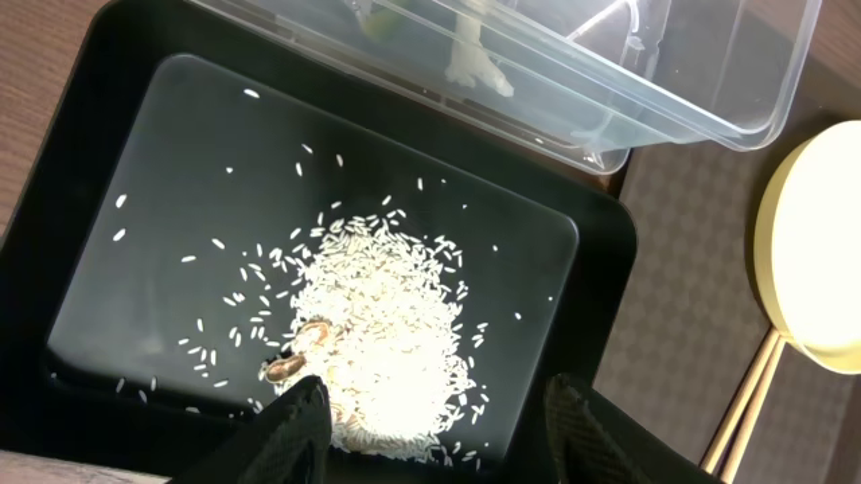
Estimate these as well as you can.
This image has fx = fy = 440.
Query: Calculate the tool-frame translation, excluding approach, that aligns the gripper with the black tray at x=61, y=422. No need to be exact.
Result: 16 centimeters left; 8 centimeters down
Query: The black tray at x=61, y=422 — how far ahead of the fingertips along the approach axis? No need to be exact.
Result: 6 centimeters
